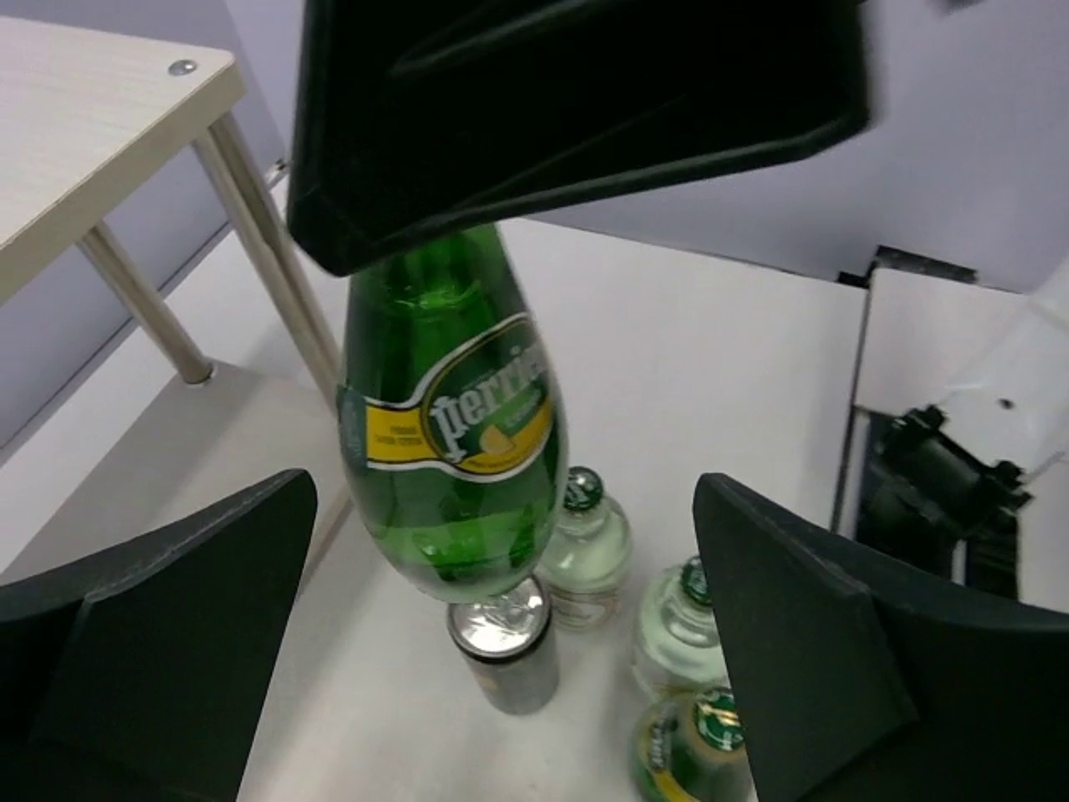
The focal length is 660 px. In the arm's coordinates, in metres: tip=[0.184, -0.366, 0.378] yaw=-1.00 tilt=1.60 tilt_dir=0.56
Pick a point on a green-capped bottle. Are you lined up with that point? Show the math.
Green-capped bottle: pixel (455, 441)
Going straight down, the gripper lands at: (503, 484)
Error right in the image ≈ -0.010 m
Error up in the image ≈ 0.005 m
Image right, in the arm's axes = (cos(yaw), sin(yaw)) = (cos(-1.00), sin(-1.00)) = (0.540, -0.841)
Image up, in the arm's axes = (-sin(yaw), cos(yaw)) = (0.841, 0.540)
Move = error right × image right + error up × image up = -0.010 × (0.540, -0.841) + 0.005 × (0.841, 0.540) = (-0.001, 0.011) m
Goal = tip + move = (0.184, -0.366) + (-0.001, 0.011) = (0.183, -0.355) m
Length of the move = √((-0.001)² + 0.011²) = 0.011 m
Lined up (within 0.02 m)? 0.011 < 0.02, so yes
